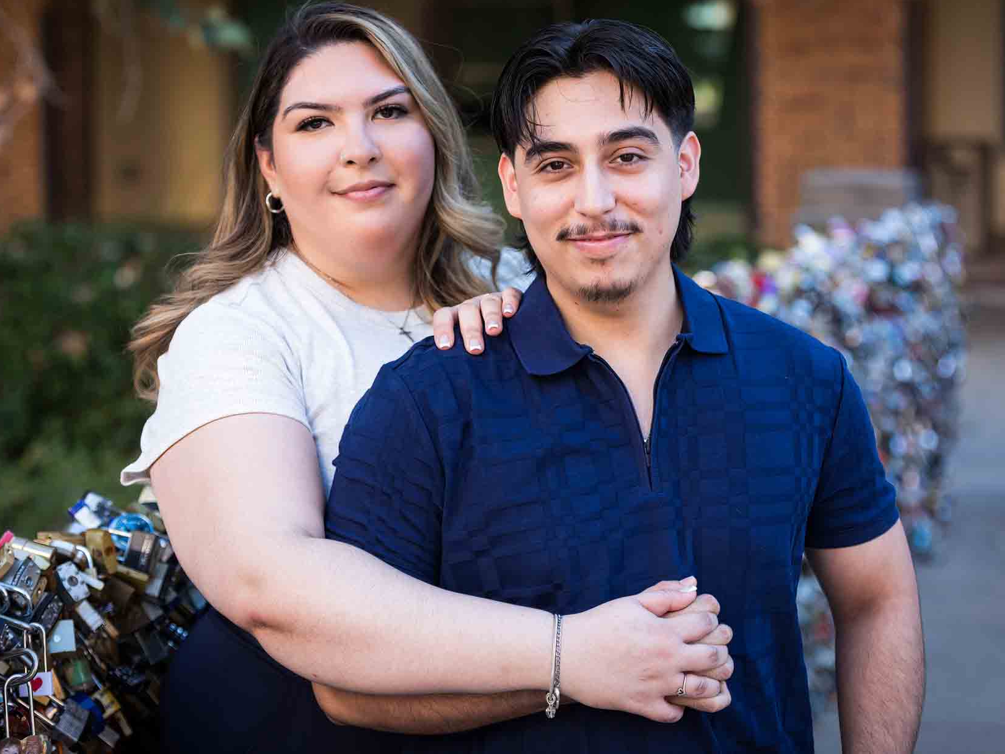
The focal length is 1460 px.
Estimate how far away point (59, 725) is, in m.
2.336
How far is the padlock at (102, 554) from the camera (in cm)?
259.0
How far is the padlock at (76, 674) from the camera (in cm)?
244.1
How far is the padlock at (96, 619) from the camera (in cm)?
251.4
